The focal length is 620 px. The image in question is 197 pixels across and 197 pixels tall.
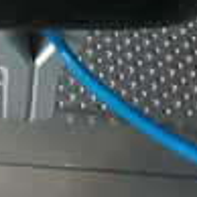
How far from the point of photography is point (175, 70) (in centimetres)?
64.4

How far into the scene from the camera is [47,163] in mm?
545

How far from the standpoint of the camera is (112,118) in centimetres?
59.0

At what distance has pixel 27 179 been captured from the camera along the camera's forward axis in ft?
1.739

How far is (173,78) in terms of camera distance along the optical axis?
63.7cm

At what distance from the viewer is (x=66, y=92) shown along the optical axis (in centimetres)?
60.2

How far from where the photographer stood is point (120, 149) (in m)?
0.569

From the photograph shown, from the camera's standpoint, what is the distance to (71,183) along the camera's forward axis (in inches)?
21.12

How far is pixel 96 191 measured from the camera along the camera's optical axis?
0.536 metres

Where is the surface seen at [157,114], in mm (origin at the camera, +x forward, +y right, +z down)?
(603, 54, 15)
